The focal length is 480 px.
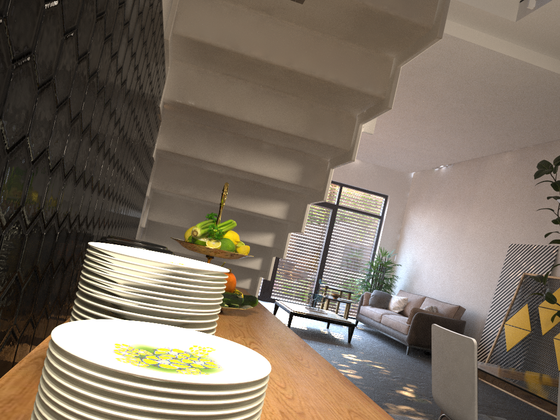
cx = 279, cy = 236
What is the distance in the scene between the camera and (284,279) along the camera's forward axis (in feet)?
34.9

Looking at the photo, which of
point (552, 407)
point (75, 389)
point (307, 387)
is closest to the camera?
point (75, 389)

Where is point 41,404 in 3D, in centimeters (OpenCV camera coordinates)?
(-21, 15, 43)

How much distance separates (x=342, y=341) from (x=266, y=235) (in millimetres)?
4701

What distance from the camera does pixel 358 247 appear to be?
11002mm

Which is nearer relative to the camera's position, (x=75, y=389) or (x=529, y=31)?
(x=75, y=389)

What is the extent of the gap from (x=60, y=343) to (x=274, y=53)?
1.63 meters

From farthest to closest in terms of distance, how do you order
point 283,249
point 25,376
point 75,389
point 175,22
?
point 283,249
point 175,22
point 25,376
point 75,389

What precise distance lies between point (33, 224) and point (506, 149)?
7.90 m

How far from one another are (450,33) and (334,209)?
21.1ft

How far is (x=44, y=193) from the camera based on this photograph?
2.01 ft

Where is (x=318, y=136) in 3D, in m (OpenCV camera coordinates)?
(0.17, -0.45, 2.19)

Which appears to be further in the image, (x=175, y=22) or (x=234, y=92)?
(x=234, y=92)

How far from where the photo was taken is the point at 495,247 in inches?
304

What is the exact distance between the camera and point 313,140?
2.19 meters

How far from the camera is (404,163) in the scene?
9.79 meters

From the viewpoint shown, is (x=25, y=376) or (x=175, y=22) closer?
(x=25, y=376)

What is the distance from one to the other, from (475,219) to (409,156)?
1.73m

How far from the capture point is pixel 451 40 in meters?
4.56

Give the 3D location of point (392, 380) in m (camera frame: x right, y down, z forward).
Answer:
(1.25, 1.60, 5.40)

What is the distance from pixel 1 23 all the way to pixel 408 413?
4.37 m

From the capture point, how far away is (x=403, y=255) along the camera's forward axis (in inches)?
419

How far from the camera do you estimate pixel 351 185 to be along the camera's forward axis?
35.3 ft
